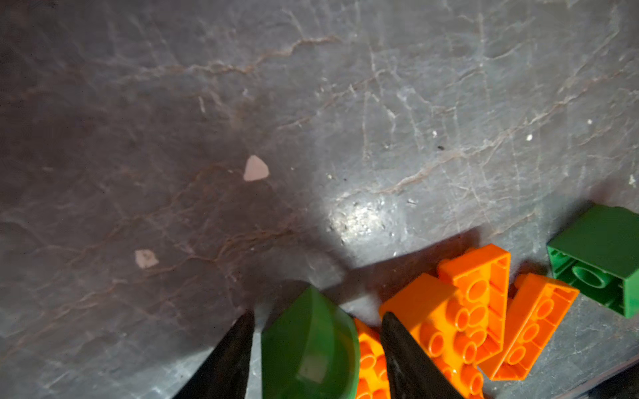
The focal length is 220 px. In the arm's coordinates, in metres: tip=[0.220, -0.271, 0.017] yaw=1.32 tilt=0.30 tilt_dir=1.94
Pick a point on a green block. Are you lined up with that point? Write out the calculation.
Green block: pixel (309, 341)
Where the gripper would land: (315, 327)
Gap right in the image ≈ -0.006 m
Gap up in the image ≈ 0.006 m (measured in the arm's xy plane; from this camera angle, the point appears below the landing spot)
Image right, in the arm's axes = (cos(yaw), sin(yaw)) = (cos(1.32), sin(1.32)) = (0.248, 0.969)
Image up, in the arm's axes = (-sin(yaw), cos(yaw)) = (-0.969, 0.248)
Move = gap right * image right + gap up * image up = -0.006 * (0.248, 0.969) + 0.006 * (-0.969, 0.248) = (-0.007, -0.004) m
Goal = tip + move = (0.220, -0.271) + (-0.007, -0.004) = (0.213, -0.275) m
Distance to move = sqrt((-0.007)^2 + (-0.004)^2) = 0.008 m
Lined up (within 0.02 m)? 0.008 < 0.02, so yes
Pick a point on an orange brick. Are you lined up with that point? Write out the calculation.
Orange brick: pixel (544, 298)
Where the gripper would land: (315, 327)
Gap right in the image ≈ 0.133 m
Gap up in the image ≈ -0.011 m (measured in the arm's xy plane; from this camera angle, the point appears above the landing spot)
Image right, in the arm's axes = (cos(yaw), sin(yaw)) = (cos(1.32), sin(1.32)) = (0.248, 0.969)
Image up, in the arm's axes = (-sin(yaw), cos(yaw)) = (-0.969, 0.248)
Move = gap right * image right + gap up * image up = 0.133 * (0.248, 0.969) + (-0.011) * (-0.969, 0.248) = (0.044, 0.126) m
Goal = tip + move = (0.220, -0.271) + (0.044, 0.126) = (0.264, -0.145) m
Distance to move = sqrt(0.044^2 + 0.126^2) = 0.133 m
Lined up (within 0.02 m)? 0.133 >= 0.02, so no
